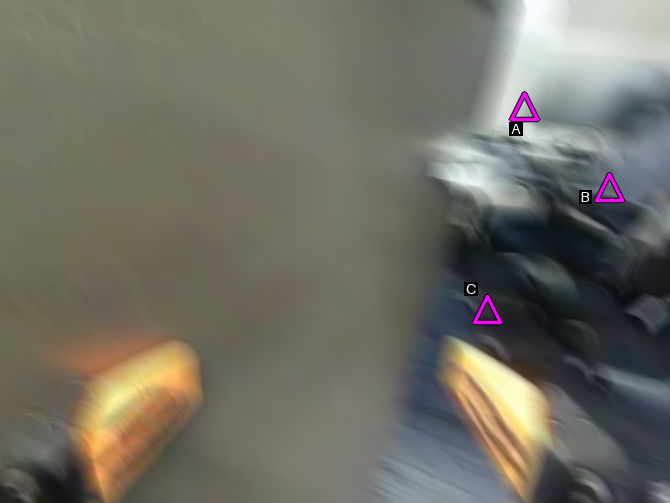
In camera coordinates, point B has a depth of 1.63 m.
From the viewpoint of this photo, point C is 2.01 m away.
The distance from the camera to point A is 2.51 m.
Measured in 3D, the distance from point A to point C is 1.44 m.
